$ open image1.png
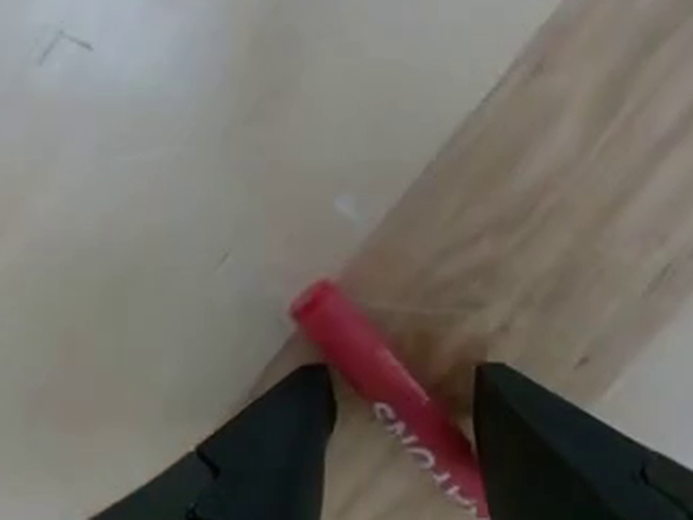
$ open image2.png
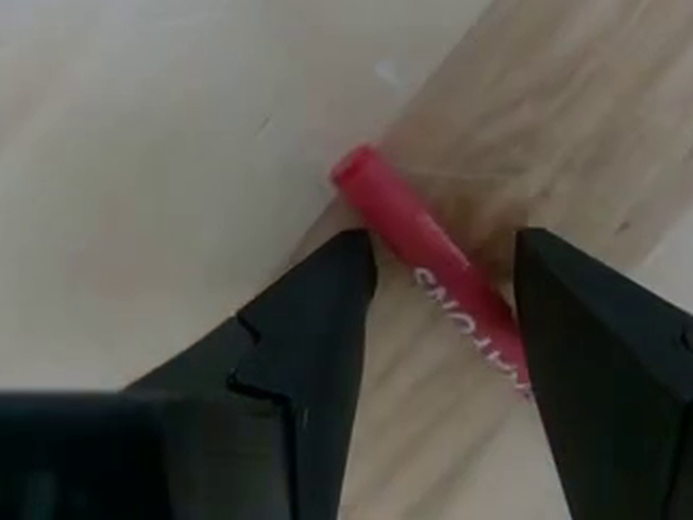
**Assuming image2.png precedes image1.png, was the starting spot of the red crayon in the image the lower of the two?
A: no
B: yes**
A

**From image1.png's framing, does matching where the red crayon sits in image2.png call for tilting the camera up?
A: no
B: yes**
A

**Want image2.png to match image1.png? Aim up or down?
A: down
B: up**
B

